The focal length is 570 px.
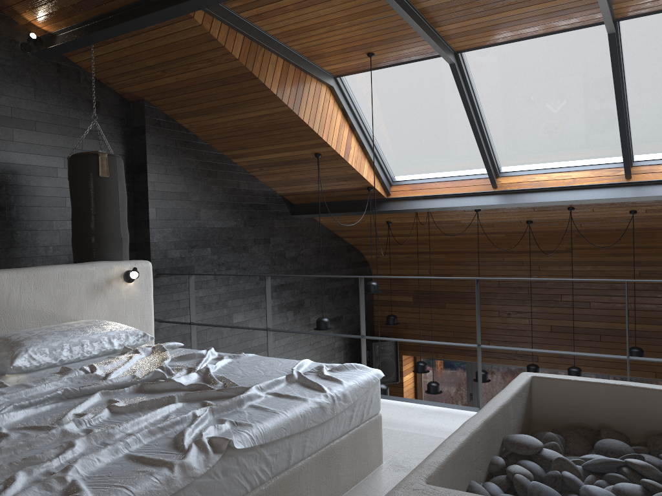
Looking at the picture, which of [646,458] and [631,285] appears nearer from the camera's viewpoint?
[646,458]

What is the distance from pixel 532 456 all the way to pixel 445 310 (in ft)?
22.7

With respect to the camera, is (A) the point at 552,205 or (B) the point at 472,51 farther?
(A) the point at 552,205

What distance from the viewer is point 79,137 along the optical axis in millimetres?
5210

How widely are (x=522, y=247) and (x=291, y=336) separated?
336 centimetres

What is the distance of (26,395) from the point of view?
2.31 metres

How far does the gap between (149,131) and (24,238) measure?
62.3 inches

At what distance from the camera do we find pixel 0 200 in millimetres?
4590

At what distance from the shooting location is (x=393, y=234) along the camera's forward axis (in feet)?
26.9

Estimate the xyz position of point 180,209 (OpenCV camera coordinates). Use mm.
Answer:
(-1573, -389, 5975)

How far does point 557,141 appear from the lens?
580 centimetres

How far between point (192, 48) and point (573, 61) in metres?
3.29

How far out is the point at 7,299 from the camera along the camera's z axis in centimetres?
312

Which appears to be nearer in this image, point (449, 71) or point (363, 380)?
point (363, 380)

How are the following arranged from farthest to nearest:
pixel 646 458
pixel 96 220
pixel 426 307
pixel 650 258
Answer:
pixel 426 307 > pixel 650 258 > pixel 96 220 > pixel 646 458

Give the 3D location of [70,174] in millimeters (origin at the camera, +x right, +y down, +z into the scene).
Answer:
(-2029, -563, 4470)

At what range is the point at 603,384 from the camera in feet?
7.96

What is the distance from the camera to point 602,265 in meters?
7.64

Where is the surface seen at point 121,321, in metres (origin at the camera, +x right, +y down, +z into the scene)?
(-1.37, 0.49, 3.74)

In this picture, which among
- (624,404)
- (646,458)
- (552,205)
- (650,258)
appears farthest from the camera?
(650,258)

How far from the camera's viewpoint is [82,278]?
138 inches

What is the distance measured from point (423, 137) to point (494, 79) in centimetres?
111

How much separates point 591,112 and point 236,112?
3.38 meters
